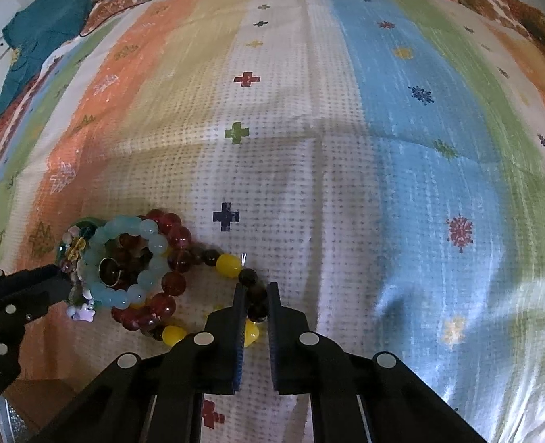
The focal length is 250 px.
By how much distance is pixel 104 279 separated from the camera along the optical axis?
12.3cm

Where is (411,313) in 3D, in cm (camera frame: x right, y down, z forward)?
(7.4, 4.7, 10.9)

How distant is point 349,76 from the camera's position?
0.537ft

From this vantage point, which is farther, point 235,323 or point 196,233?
point 196,233

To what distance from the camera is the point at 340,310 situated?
114 mm

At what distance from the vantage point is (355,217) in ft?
0.417

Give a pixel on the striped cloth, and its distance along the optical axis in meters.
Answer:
[401,130], 0.143 meters

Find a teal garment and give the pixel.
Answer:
[39,25]

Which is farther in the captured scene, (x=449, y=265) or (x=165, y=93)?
(x=165, y=93)

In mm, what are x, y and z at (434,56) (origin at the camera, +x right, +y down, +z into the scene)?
(171, -174, 173)

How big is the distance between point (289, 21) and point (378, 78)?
0.130 meters

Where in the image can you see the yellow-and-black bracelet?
(229,265)

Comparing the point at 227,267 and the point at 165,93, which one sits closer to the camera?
the point at 227,267

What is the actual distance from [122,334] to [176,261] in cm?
6.8

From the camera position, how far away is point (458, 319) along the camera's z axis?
0.341ft

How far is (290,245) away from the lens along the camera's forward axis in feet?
0.417

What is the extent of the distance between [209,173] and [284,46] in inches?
5.76

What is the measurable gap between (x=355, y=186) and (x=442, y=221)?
2.30 inches

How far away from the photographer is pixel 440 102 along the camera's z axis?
0.494ft

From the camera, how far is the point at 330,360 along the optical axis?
0.067m
